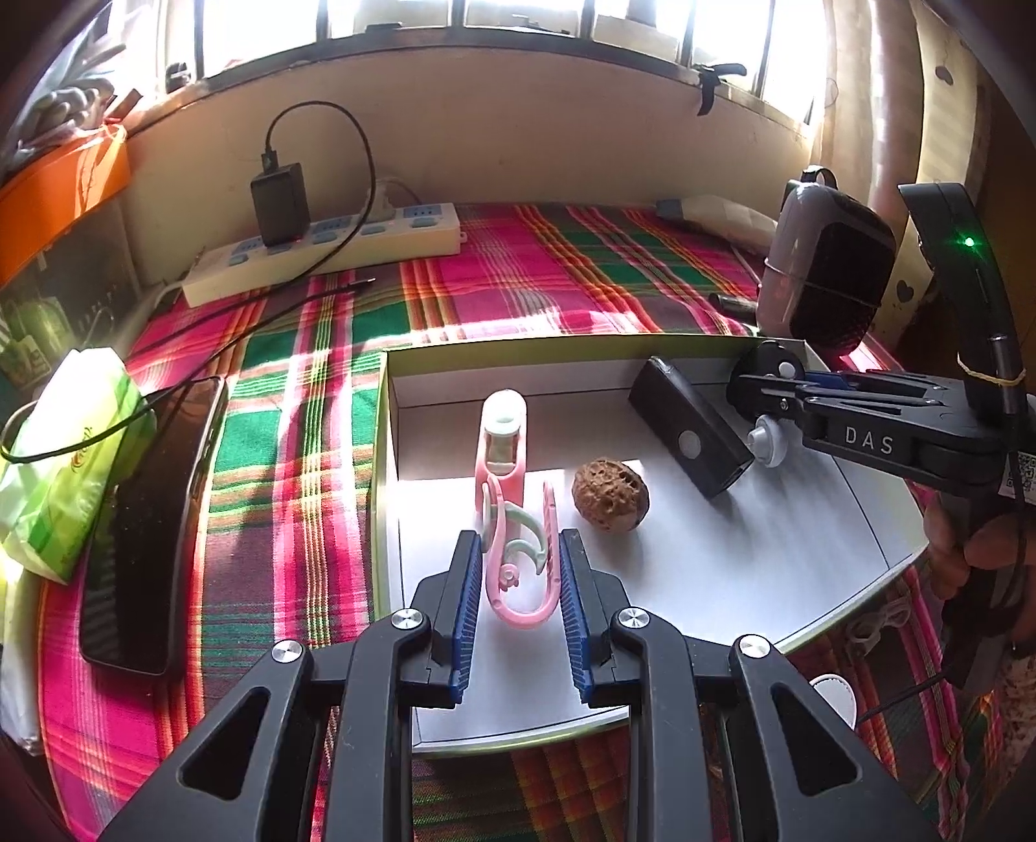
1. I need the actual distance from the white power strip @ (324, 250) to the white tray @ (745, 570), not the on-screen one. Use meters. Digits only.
0.345
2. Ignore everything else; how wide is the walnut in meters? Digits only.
0.030
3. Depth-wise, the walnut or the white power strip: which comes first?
walnut
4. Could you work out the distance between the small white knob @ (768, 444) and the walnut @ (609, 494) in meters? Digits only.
0.093
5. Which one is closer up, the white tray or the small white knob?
white tray
